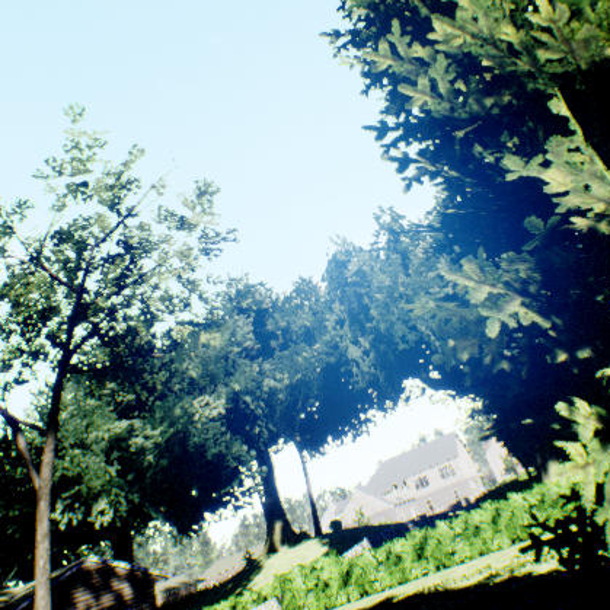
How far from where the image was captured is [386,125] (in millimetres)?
10954

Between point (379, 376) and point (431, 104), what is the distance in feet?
97.4

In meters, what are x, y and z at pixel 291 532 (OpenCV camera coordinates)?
(-1.09, 24.14, 54.81)

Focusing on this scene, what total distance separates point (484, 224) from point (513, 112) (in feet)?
7.06

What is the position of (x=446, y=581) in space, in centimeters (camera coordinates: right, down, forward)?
(599, 1129, 2077)

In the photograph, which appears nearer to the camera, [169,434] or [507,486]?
[169,434]

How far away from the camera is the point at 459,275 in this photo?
253 inches

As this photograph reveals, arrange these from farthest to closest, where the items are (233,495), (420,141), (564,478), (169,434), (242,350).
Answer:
(242,350) > (233,495) > (169,434) > (420,141) > (564,478)

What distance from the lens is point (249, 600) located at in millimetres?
37890

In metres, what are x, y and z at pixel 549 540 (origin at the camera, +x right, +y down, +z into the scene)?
(3.78, 3.55, 7.44)

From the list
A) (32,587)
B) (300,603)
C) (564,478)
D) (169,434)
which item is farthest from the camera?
(169,434)

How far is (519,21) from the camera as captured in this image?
316 inches

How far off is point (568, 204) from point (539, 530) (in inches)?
835

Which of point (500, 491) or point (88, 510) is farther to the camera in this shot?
point (500, 491)

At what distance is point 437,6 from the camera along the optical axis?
9.75 metres

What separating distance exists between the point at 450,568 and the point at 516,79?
78.0 feet

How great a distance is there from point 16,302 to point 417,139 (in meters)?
20.6

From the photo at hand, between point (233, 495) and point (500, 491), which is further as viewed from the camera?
point (500, 491)

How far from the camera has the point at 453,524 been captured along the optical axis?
971 inches

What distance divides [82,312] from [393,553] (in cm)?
1959

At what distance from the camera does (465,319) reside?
7.77 m

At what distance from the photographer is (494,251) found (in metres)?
9.75

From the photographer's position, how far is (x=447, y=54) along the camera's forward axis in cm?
904
